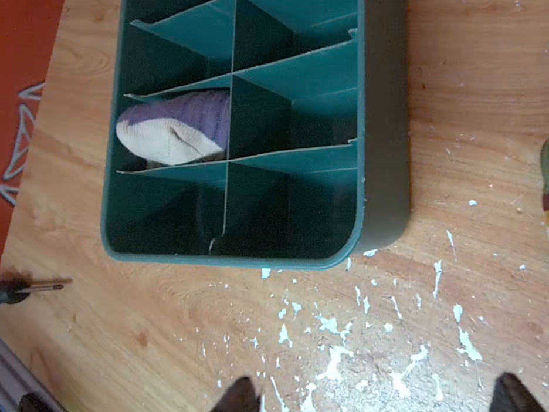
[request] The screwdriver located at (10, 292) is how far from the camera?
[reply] 60.7 cm
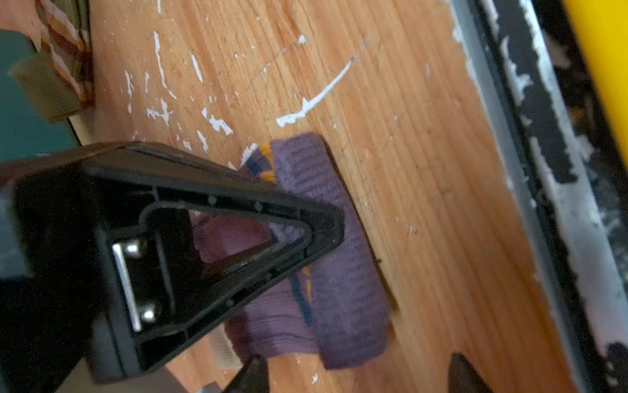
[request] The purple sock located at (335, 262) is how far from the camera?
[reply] 12.2 cm
